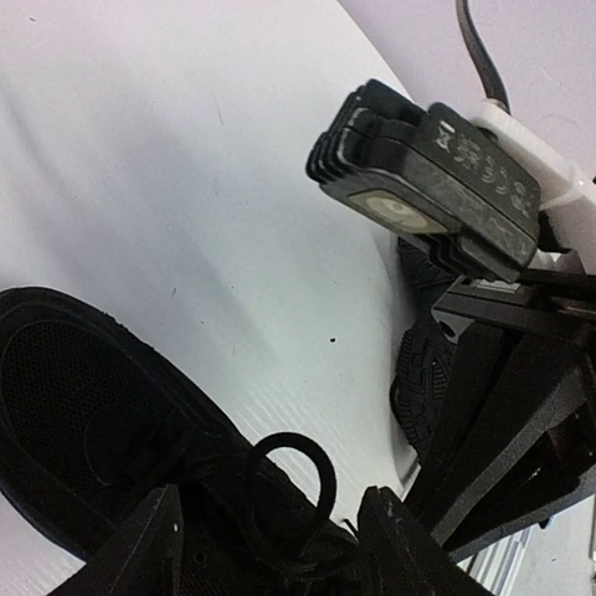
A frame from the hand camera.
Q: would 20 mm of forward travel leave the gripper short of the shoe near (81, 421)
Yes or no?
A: yes
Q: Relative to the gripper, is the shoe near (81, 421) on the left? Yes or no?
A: yes
